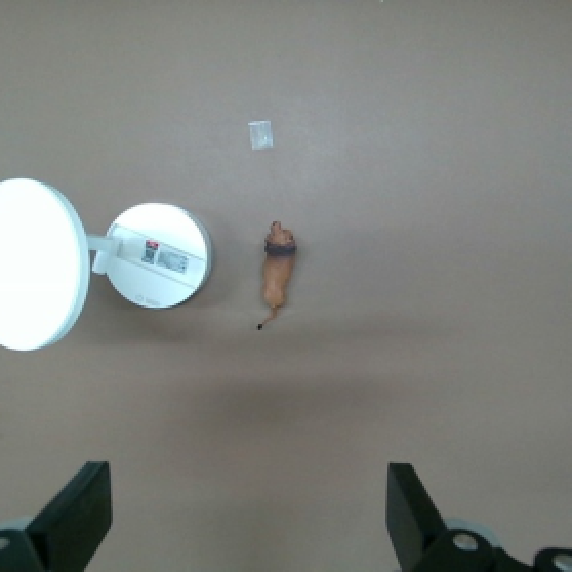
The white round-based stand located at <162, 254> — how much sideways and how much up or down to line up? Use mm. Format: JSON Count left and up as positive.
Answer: {"left_mm": 123, "up_mm": 77}
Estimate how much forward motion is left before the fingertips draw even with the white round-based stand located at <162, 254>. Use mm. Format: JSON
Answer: {"value_mm": 371}
